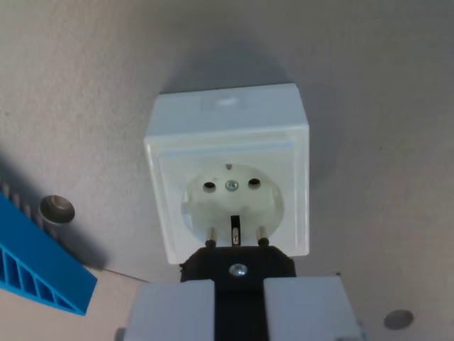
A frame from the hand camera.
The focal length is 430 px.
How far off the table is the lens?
18.6 cm
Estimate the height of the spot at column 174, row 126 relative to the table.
3.7 cm
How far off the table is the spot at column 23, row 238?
2.2 cm
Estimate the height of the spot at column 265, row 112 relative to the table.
3.0 cm
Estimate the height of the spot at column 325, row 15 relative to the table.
0.0 cm
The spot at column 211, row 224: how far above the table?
4.1 cm
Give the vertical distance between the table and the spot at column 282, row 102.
2.1 cm
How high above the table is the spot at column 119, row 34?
0.0 cm
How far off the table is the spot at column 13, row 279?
3.2 cm
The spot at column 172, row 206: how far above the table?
4.8 cm
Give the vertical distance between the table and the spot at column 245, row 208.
3.4 cm
